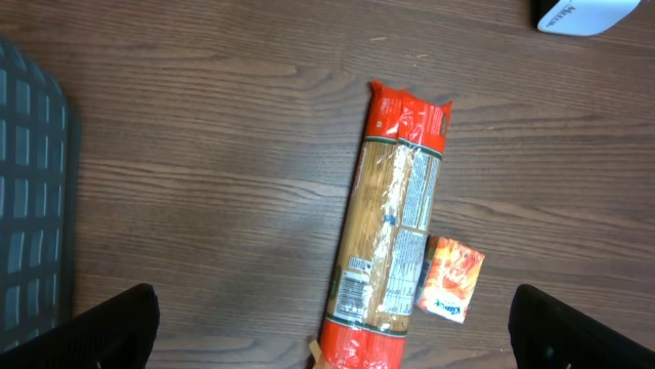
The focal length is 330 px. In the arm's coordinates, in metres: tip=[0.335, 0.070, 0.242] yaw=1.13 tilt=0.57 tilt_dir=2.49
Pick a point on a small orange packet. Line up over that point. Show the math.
Small orange packet: at (453, 261)
Where the gripper would land: (295, 242)
Gap right in the picture ~ 0.157 m
Gap up in the picture ~ -0.017 m
Picture right, in the arm's axes = (cos(yaw), sin(yaw)) = (cos(1.13), sin(1.13)) = (0.427, 0.904)
Picture up, in the arm's axes = (-sin(yaw), cos(yaw)) = (-0.904, 0.427)
Move = gap right * picture right + gap up * picture up = 0.157 * (0.427, 0.904) + (-0.017) * (-0.904, 0.427) = (0.082, 0.135) m
Goal = tip + move = (0.335, 0.070) + (0.082, 0.135) = (0.417, 0.205) m
Length of the move = sqrt(0.082**2 + 0.135**2) = 0.158 m
Already lined up (within 0.02 m)? 0.158 >= 0.02, so no
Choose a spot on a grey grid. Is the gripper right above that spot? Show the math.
Grey grid: at (33, 101)
Where the gripper would land: (295, 242)
Gap right in the picture ~ -0.200 m
Gap up in the picture ~ 0.107 m
Picture right, in the arm's axes = (cos(yaw), sin(yaw)) = (cos(1.13), sin(1.13)) = (0.427, 0.904)
Picture up, in the arm's axes = (-sin(yaw), cos(yaw)) = (-0.904, 0.427)
Move = gap right * picture right + gap up * picture up = -0.200 * (0.427, 0.904) + 0.107 * (-0.904, 0.427) = (-0.182, -0.135) m
Goal = tip + move = (0.335, 0.070) + (-0.182, -0.135) = (0.153, -0.065) m
Length of the move = sqrt((-0.182)**2 + (-0.135)**2) = 0.227 m
Lined up (within 0.02 m)? 0.227 >= 0.02, so no
